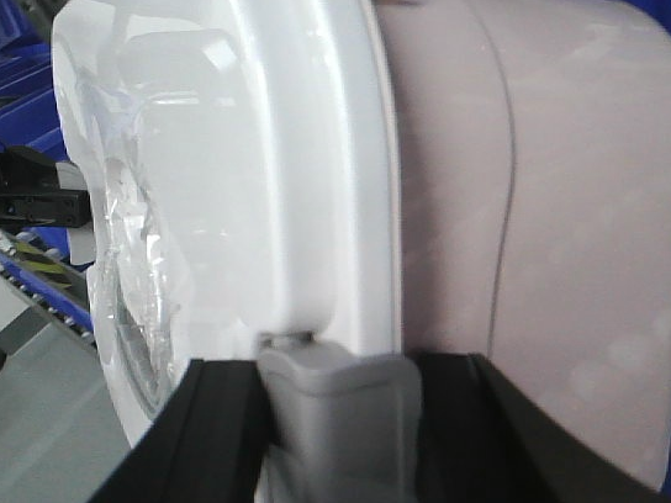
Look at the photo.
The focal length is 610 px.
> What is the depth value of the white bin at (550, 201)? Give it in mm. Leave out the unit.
130
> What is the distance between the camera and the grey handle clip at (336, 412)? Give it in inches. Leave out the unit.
3.8
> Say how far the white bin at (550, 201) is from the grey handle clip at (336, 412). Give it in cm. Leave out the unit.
6.7
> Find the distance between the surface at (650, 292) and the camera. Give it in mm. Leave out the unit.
148
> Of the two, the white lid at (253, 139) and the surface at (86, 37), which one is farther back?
surface at (86, 37)
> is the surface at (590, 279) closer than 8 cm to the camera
no
